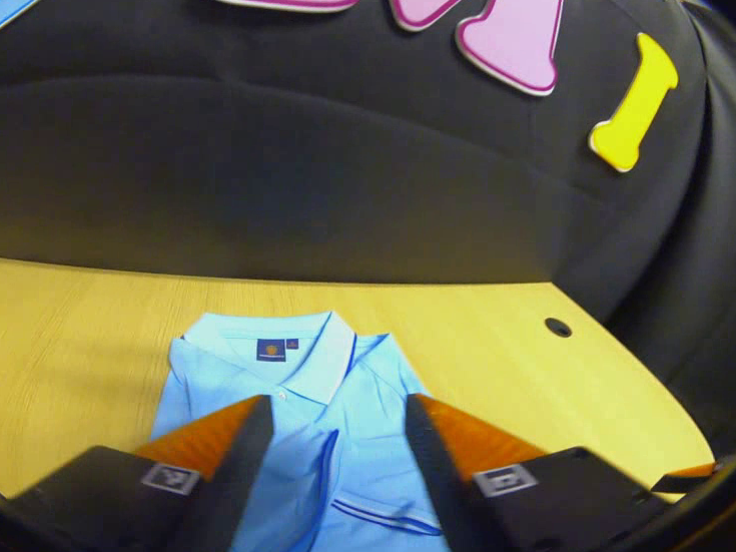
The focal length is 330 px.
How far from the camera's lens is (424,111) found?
0.245 metres

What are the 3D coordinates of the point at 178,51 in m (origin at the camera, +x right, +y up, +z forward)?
(-0.131, 0.177, 0.142)

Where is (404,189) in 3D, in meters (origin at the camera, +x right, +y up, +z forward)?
(0.036, 0.096, 0.310)

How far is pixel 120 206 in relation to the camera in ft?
0.758

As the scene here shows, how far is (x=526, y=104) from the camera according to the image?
0.875 feet

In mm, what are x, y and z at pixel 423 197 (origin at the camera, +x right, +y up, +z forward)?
(58, 91, 325)

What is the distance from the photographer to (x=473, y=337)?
38.1 cm

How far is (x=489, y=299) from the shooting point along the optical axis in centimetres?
47.0

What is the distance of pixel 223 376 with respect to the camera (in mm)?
255

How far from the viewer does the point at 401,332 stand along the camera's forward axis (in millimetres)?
368

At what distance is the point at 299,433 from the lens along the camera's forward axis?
22.8cm

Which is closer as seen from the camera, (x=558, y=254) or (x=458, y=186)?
(x=458, y=186)

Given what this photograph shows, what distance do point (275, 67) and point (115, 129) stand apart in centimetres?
14.0

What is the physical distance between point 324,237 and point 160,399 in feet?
0.795

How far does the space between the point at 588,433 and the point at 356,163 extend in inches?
16.26

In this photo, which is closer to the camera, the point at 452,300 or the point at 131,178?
the point at 131,178

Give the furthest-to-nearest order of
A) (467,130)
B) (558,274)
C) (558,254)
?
(558,274), (558,254), (467,130)

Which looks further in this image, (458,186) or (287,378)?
(458,186)

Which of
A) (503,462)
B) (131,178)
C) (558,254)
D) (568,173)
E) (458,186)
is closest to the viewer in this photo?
(503,462)

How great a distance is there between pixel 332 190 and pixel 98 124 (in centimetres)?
22.6

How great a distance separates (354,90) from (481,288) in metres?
0.388

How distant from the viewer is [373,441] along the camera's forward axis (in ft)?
0.777

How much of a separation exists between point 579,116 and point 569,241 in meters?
0.270
